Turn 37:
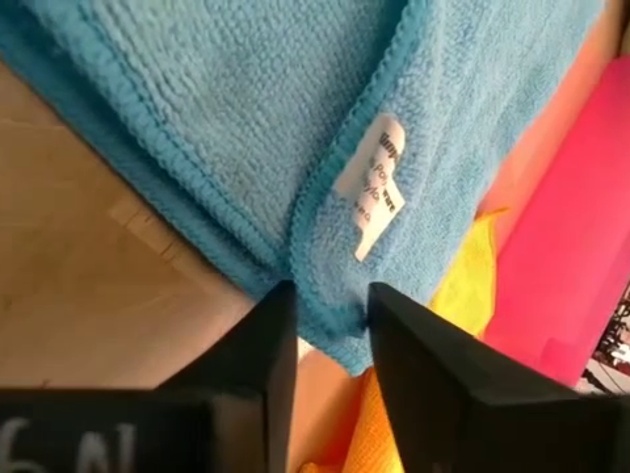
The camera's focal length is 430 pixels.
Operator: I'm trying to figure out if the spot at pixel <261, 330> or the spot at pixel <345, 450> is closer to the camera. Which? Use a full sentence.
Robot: Checking the spot at pixel <261, 330> against the spot at pixel <345, 450>, the one with less depth is the spot at pixel <261, 330>.
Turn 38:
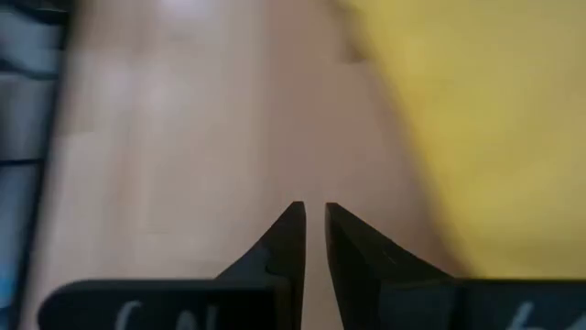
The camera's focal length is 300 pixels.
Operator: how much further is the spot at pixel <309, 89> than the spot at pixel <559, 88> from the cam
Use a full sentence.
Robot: Compared with the spot at pixel <559, 88>, the spot at pixel <309, 89> is farther from the lens by 0.043 m.
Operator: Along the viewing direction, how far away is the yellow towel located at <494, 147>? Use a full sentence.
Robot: From the viewpoint of this photo, the yellow towel located at <494, 147> is 0.112 m away.
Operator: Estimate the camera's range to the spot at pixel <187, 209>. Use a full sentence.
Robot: From where the picture was taken, the spot at pixel <187, 209> is about 0.171 m away.
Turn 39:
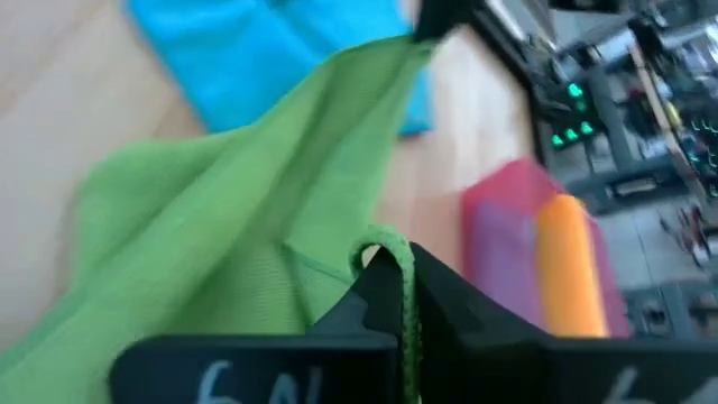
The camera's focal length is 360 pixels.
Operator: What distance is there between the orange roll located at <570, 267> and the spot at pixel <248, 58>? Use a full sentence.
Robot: The distance from the orange roll located at <570, 267> to the spot at pixel <248, 58> is 0.305 m.
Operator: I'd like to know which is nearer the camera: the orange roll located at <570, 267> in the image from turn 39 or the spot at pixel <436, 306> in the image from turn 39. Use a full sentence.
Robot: Between the spot at pixel <436, 306> in the image from turn 39 and the orange roll located at <570, 267> in the image from turn 39, the nearer to the camera turns out to be the spot at pixel <436, 306> in the image from turn 39.
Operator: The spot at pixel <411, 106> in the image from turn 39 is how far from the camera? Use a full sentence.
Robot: From the look of it, the spot at pixel <411, 106> in the image from turn 39 is 0.330 m from the camera.
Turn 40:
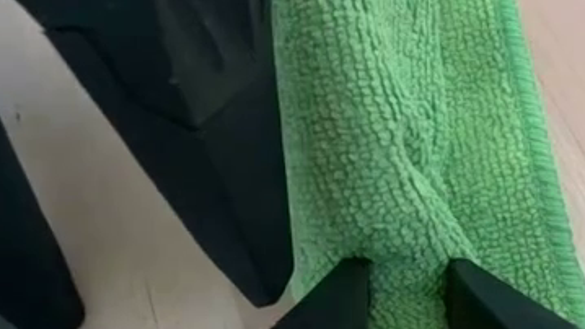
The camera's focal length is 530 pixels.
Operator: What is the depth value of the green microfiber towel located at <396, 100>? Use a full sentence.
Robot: The camera sees the green microfiber towel located at <396, 100> at a depth of 0.115 m.
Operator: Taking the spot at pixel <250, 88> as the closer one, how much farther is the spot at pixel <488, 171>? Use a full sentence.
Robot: Relative to the spot at pixel <250, 88>, the spot at pixel <488, 171> is further back by 0.039 m.
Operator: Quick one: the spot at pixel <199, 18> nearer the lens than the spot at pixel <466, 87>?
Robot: Yes.
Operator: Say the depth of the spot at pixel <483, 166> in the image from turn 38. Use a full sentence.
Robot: The distance from the camera to the spot at pixel <483, 166> in the image from turn 38 is 0.113 m.
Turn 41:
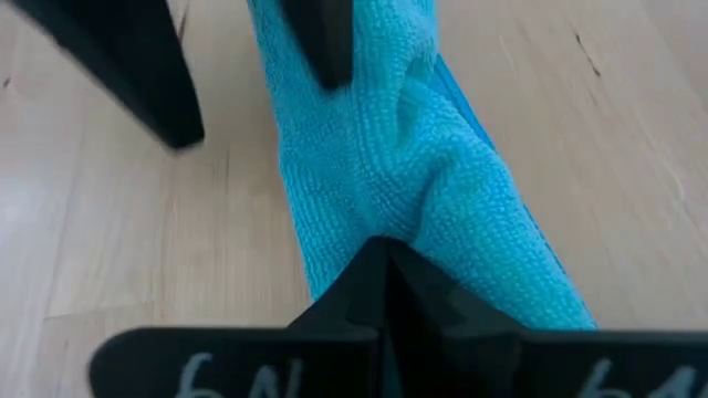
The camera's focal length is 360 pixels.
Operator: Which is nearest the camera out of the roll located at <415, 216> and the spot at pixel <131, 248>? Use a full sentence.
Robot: Looking at the roll located at <415, 216> and the spot at pixel <131, 248>, what sits nearer the lens is the roll located at <415, 216>.
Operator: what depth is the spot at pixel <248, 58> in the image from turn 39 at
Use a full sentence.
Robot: Relative to the camera, the spot at pixel <248, 58> in the image from turn 39 sits at a depth of 0.223 m.
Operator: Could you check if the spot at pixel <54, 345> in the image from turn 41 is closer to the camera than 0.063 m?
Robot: No.
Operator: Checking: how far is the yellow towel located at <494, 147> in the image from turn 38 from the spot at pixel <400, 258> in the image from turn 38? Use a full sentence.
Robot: As the crow flies, the yellow towel located at <494, 147> in the image from turn 38 to the spot at pixel <400, 258> in the image from turn 38 is 0.078 m.
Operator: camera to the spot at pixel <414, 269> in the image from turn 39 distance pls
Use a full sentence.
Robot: The range from the camera to the spot at pixel <414, 269> in the image from turn 39 is 0.085 m.
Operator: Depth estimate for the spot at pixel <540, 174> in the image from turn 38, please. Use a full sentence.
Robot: The camera depth at the spot at pixel <540, 174> in the image from turn 38 is 0.105 m.
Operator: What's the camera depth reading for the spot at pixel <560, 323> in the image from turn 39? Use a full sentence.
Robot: The depth of the spot at pixel <560, 323> in the image from turn 39 is 0.301 m.
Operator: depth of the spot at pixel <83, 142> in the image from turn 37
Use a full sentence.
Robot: The z-distance from the camera to the spot at pixel <83, 142> in the image from turn 37 is 0.063 m.
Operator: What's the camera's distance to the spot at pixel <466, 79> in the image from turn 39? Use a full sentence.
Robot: The spot at pixel <466, 79> in the image from turn 39 appears at a camera distance of 0.442 m.
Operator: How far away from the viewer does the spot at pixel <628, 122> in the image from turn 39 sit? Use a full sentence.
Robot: From the lens, the spot at pixel <628, 122> in the image from turn 39 is about 2.791 m away.
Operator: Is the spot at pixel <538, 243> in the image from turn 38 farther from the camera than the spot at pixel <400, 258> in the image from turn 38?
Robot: Yes.
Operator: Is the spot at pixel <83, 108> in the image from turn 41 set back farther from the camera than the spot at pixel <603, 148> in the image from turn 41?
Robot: Yes.
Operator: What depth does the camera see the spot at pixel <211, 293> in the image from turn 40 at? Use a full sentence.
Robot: The spot at pixel <211, 293> in the image from turn 40 lies at roughly 0.121 m from the camera.
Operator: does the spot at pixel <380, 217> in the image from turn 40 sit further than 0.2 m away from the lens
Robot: No.
